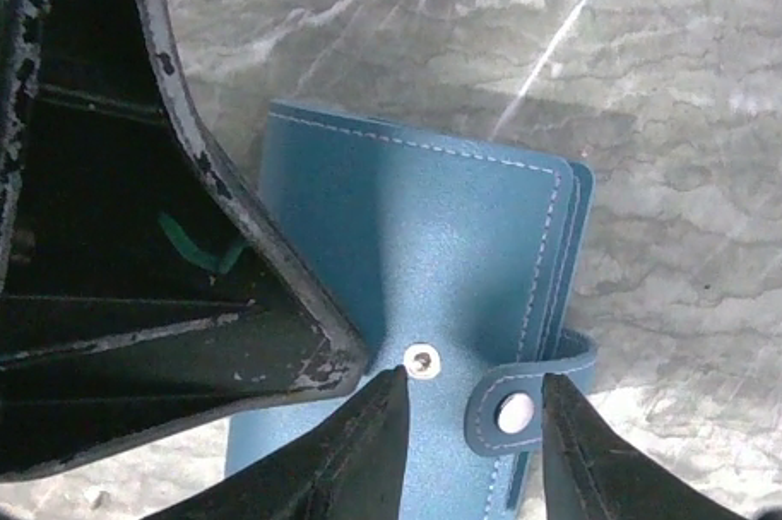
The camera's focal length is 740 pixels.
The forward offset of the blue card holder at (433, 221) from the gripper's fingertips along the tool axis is 0.037 meters.
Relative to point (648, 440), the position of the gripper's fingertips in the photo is higher.
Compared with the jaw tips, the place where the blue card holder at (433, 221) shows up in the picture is higher.
